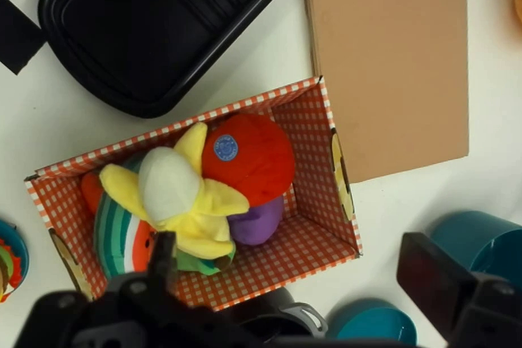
Q: How far should the jaws open to grab the red plush at (247, 157), in millimetres? Return JSON.
A: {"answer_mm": 78}
Q: Using depth, how far is the red plush at (247, 157) from the banana plush toy at (185, 204), in millimetres? Return JSON.
A: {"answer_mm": 63}
Q: Estimate how far from the lens the red plush at (247, 157) is. Answer in millimetres. Return JSON.
A: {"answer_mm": 329}
